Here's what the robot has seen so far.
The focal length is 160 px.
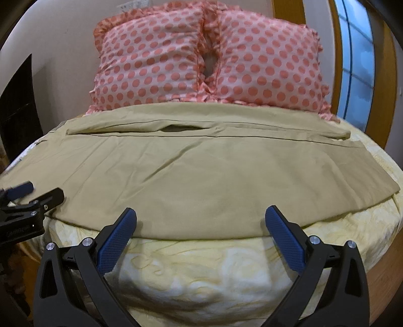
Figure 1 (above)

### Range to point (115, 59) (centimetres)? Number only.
40.8

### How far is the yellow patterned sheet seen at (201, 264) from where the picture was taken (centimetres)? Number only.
8.8

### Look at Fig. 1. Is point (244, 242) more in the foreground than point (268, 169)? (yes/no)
yes

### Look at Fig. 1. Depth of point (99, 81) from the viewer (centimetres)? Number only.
43.7

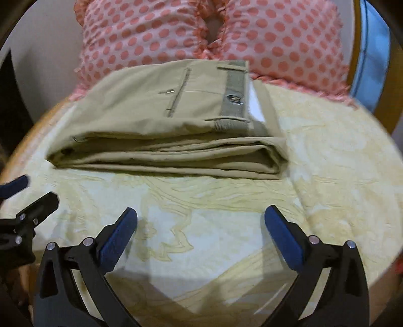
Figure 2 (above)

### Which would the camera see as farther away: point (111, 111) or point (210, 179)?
point (111, 111)

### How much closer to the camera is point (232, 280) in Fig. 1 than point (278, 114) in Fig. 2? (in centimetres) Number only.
12.6

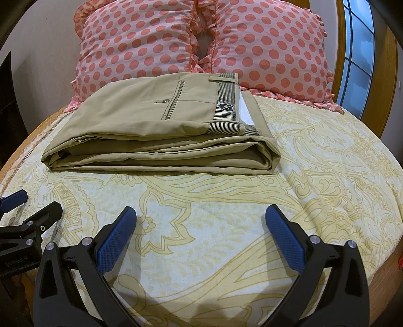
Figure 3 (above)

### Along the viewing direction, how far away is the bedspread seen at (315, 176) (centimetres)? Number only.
13.6

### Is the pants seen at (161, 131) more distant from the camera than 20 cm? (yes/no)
no

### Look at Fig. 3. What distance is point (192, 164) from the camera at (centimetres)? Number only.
15.2

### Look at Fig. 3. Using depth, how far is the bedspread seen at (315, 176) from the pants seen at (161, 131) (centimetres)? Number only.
17.0

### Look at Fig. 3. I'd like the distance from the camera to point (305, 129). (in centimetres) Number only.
21.4

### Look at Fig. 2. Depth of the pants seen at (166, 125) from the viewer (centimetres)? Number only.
14.0

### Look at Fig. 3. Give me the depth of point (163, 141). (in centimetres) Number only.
15.7

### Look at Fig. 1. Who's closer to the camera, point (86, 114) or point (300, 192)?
point (300, 192)

